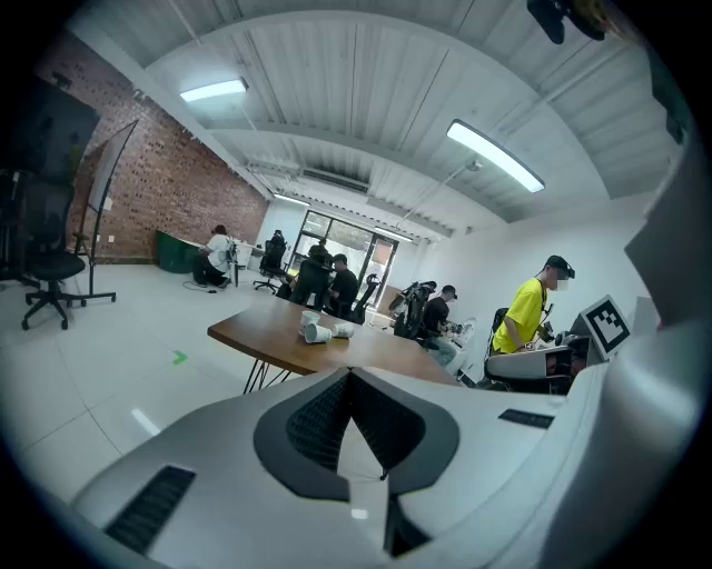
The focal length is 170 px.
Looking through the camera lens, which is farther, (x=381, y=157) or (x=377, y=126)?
(x=381, y=157)

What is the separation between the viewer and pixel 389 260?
180.95 inches

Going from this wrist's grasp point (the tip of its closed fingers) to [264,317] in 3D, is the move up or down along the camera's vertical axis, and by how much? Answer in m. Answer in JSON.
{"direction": "down", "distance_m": 0.110}

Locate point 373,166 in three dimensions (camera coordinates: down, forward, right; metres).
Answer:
(-2.070, 2.707, 0.381)

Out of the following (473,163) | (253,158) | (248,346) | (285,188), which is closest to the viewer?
(248,346)

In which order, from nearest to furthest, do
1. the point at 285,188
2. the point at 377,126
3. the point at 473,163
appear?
the point at 473,163 < the point at 377,126 < the point at 285,188

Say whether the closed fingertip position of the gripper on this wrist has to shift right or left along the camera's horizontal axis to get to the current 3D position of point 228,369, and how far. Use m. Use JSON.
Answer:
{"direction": "left", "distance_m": 1.004}

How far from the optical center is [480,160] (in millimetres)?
1340

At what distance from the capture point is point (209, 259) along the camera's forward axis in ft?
7.524

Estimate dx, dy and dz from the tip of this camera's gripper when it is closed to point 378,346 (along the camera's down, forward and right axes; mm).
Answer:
(295, 728, 130)

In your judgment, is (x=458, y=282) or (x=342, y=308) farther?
(x=458, y=282)

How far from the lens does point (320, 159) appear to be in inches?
116.34

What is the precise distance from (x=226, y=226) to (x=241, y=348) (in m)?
4.740

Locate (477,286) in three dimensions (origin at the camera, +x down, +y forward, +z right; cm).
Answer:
(12.6, 280.3, 241.9)

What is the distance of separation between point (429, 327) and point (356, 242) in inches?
120.50

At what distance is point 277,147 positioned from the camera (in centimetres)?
274.2

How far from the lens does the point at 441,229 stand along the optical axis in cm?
408.6

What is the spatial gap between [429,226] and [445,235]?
1.670 feet

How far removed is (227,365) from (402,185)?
3.789m

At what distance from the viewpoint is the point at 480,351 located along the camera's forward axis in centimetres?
222.4

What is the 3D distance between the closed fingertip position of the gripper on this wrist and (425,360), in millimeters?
905

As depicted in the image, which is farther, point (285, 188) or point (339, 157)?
point (285, 188)

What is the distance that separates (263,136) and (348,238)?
3.141 metres

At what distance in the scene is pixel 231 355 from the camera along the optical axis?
1255 mm

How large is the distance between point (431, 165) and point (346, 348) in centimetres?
280.8

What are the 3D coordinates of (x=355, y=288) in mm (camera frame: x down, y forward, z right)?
(123, 2355, 44)

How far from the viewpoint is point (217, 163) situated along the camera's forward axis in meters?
2.631
